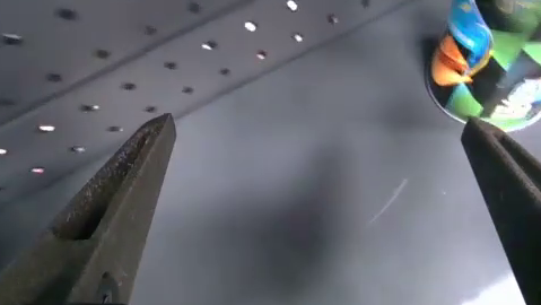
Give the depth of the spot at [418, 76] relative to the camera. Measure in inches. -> 8.8
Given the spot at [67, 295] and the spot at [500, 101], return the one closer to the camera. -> spot at [67, 295]
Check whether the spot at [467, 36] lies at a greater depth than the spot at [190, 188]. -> nope
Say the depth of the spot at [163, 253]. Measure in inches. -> 8.0
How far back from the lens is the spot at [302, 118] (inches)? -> 9.0
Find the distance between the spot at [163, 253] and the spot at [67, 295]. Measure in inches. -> 5.6
